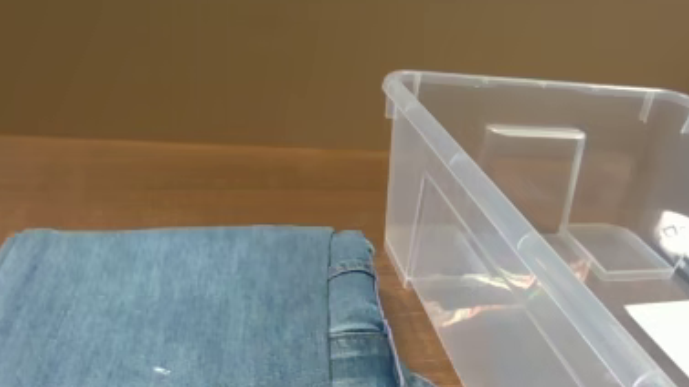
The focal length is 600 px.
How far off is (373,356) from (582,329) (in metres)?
0.117

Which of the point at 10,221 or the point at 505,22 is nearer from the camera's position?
the point at 10,221

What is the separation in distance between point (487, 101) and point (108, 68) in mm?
354

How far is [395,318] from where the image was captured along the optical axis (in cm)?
40.0

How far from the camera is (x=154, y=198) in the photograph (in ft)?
1.673

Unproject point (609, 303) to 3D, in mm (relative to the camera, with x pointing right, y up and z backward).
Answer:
(201, -84, -437)

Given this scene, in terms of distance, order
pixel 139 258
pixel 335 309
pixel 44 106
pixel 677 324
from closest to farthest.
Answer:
pixel 335 309 < pixel 139 258 < pixel 677 324 < pixel 44 106

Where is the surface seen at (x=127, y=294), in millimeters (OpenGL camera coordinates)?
(-118, -56, -326)

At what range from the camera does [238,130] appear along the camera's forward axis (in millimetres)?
620

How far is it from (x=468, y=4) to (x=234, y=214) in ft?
1.000

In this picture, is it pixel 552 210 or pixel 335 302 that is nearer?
pixel 335 302

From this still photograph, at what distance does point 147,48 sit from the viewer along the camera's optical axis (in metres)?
0.566

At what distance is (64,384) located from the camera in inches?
10.61

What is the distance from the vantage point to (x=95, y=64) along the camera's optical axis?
568 millimetres

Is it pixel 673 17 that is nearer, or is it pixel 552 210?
pixel 552 210

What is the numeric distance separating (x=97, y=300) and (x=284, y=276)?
100mm

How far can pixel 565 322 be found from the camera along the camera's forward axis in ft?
0.713

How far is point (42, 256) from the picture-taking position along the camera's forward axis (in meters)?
0.344

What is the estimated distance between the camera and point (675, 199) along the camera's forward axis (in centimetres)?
49.2

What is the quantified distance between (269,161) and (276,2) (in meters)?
0.151

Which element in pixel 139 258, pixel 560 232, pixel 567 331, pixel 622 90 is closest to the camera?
pixel 567 331

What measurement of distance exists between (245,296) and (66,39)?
361 millimetres

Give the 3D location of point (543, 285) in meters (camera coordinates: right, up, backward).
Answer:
(0.077, -0.035, -0.224)
